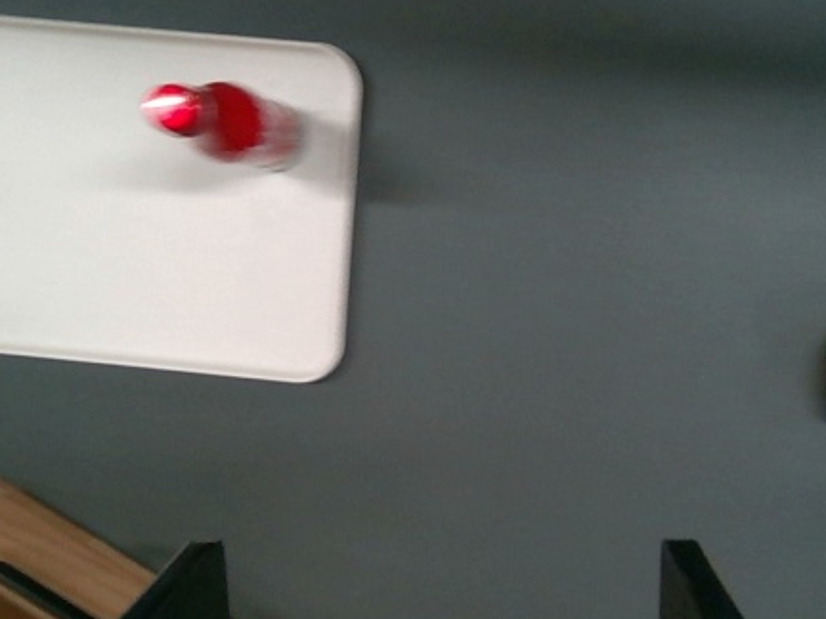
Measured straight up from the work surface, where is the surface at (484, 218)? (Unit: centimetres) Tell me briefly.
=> Relative to the work surface, the height of the surface at (484, 218) is 0.0 centimetres.
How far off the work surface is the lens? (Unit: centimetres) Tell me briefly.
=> The lens's height over the work surface is 59.3 centimetres.
